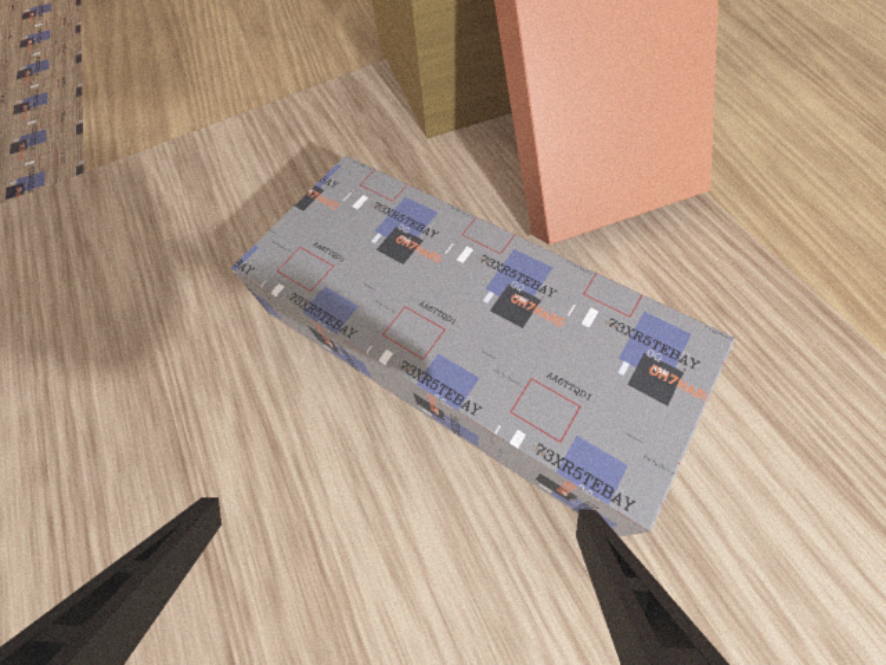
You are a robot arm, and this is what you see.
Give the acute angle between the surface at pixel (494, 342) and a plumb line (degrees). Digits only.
90
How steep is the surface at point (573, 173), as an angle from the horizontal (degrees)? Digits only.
55
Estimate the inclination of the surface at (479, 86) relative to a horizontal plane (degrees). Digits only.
90
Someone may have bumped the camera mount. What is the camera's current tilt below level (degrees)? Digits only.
63
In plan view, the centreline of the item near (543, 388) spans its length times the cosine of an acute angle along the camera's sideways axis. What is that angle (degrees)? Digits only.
34
